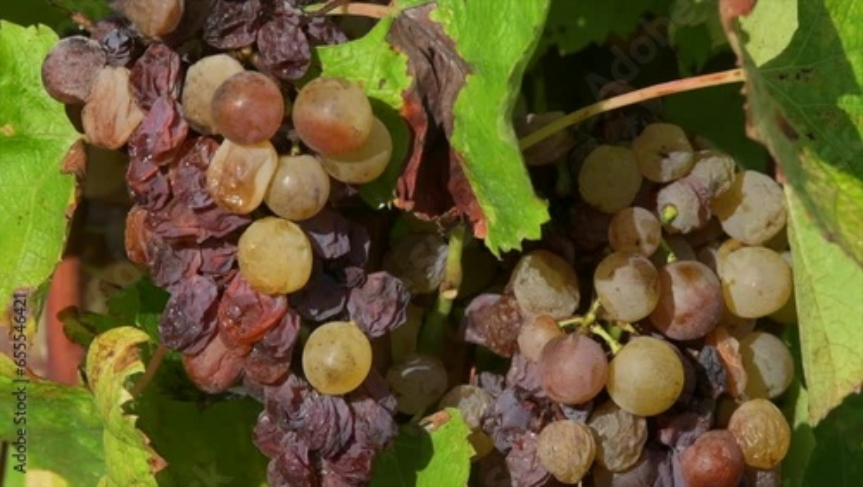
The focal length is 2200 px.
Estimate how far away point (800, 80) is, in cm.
41.9
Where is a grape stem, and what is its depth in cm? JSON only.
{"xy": [632, 101], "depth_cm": 42.0}
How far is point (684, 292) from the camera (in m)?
0.42
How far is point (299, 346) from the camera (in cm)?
42.0
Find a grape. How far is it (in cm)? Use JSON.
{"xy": [751, 208], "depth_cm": 43.6}
